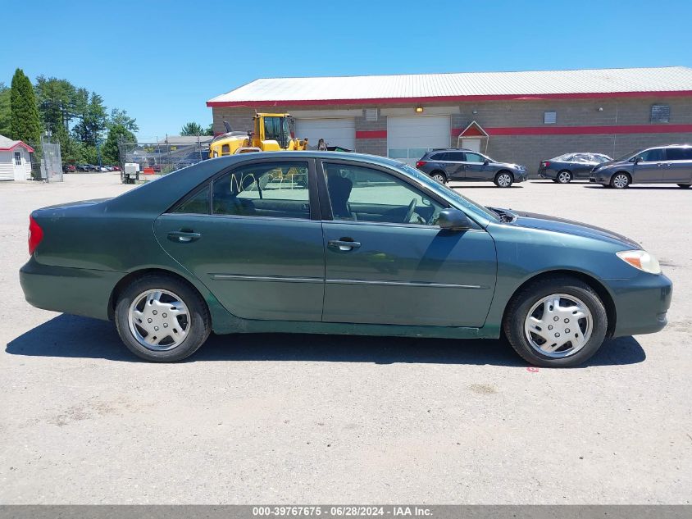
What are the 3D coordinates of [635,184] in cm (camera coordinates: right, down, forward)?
(1178, -308, 2255)

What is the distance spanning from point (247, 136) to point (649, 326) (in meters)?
25.1

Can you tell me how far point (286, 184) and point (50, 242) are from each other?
6.29 feet

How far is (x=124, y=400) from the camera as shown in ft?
12.0

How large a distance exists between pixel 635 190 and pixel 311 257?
68.5 feet

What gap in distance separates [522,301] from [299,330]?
168 cm

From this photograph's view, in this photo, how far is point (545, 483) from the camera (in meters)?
2.74

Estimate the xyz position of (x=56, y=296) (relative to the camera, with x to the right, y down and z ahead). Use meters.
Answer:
(-2.29, 0.29, 4.38)

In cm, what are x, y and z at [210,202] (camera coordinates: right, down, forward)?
(-105, -44, 428)

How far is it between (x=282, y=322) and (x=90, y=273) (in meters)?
1.53

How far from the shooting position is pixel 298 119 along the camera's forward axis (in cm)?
3338

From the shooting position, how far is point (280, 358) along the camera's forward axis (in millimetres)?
4375

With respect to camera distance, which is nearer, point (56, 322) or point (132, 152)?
point (56, 322)

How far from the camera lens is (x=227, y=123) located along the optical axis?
95.6 ft

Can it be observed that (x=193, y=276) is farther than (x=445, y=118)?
No

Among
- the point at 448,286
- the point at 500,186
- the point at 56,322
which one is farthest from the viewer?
the point at 500,186

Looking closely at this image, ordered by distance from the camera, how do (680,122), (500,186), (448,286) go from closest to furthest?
1. (448,286)
2. (500,186)
3. (680,122)

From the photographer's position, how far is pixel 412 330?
164 inches

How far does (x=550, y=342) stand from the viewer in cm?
412

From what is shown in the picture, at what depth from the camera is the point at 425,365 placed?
13.8 feet

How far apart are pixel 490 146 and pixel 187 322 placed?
3117 centimetres

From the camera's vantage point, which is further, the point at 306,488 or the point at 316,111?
the point at 316,111

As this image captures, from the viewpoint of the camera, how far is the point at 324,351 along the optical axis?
4528 millimetres
